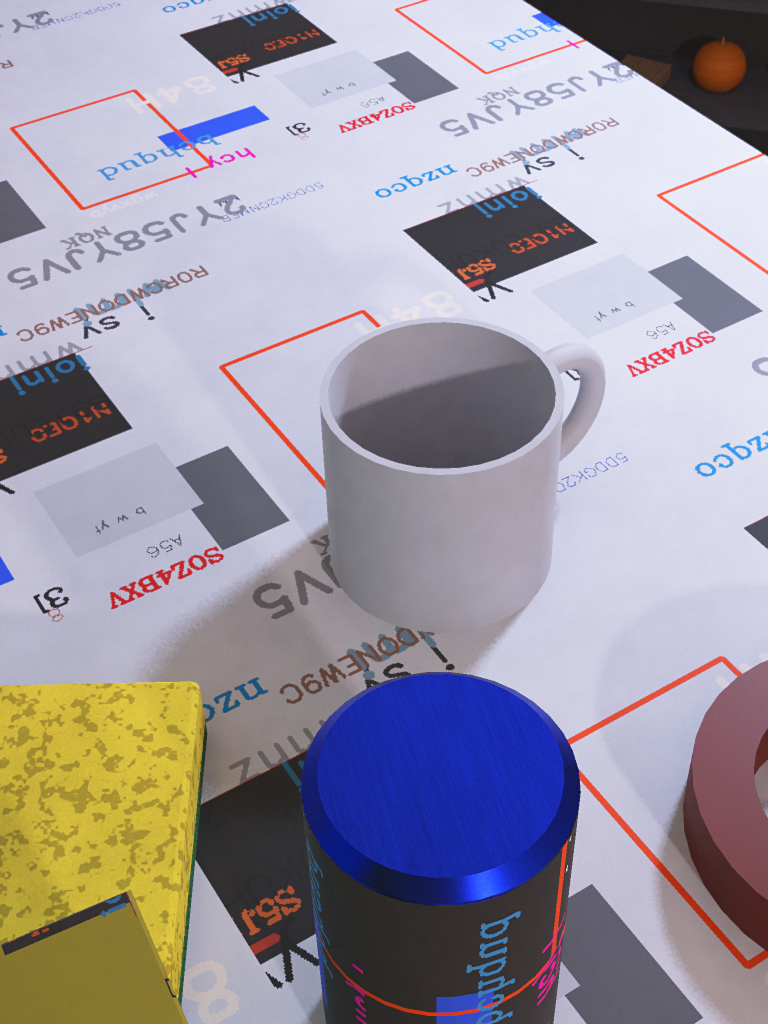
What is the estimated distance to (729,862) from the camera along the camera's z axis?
1.451 ft

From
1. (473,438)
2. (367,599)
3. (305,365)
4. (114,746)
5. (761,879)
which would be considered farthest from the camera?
(305,365)

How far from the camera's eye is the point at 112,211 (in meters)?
0.744

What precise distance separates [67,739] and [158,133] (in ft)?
1.388

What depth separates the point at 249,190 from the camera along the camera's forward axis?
0.755m

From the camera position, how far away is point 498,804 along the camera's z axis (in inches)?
13.48

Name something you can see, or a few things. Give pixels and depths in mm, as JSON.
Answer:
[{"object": "can", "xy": [440, 853], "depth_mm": 333}]

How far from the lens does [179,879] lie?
441 mm

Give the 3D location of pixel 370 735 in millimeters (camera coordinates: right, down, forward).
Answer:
(-3, 54, 357)

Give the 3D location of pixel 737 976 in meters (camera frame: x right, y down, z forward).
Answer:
(0.105, 0.138, 0.442)

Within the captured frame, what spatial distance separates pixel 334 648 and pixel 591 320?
0.221 metres

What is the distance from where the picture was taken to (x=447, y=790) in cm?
34.5

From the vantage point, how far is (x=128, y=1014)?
0.259m

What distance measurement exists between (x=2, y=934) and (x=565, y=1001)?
0.165 meters

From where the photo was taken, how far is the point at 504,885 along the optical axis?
0.331 m

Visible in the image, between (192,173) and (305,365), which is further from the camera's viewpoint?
(192,173)

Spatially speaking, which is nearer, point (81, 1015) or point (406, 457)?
point (81, 1015)
